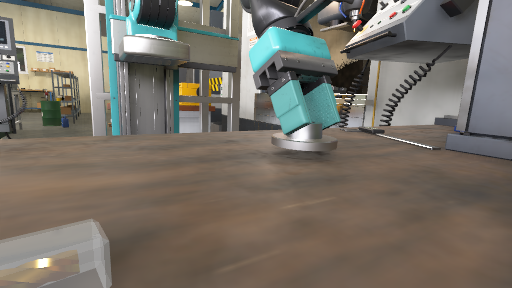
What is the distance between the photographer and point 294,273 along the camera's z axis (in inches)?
3.90

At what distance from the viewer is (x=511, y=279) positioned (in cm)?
10.1

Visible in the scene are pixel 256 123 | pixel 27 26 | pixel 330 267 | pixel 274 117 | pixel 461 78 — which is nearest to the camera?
pixel 330 267

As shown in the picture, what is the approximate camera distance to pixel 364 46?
0.967 m

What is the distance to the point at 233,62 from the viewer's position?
0.964m

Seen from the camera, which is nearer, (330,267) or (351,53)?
(330,267)

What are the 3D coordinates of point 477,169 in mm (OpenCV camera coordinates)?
(239, 27, 278)

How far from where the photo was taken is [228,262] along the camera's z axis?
0.104 m

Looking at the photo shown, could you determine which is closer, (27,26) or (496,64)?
(496,64)

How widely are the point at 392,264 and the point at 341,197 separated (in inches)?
2.90

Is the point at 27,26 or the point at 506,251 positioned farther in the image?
the point at 27,26

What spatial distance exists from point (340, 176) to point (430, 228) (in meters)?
0.093

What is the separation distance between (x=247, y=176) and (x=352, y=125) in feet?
5.369

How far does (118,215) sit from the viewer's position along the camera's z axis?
0.457ft

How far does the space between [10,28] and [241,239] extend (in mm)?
3713

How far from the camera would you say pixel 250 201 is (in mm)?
166

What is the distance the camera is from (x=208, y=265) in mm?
101

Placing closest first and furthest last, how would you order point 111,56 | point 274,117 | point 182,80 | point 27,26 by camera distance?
point 111,56 → point 274,117 → point 182,80 → point 27,26

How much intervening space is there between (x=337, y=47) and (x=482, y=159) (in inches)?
128.93

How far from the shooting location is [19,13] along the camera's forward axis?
9198 mm

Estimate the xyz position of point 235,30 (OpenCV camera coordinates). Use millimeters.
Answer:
(-75, -416, 944)

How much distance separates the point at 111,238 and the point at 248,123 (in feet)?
9.184

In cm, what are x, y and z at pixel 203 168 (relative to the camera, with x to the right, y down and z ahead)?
(-4.8, 2.2, 23.6)
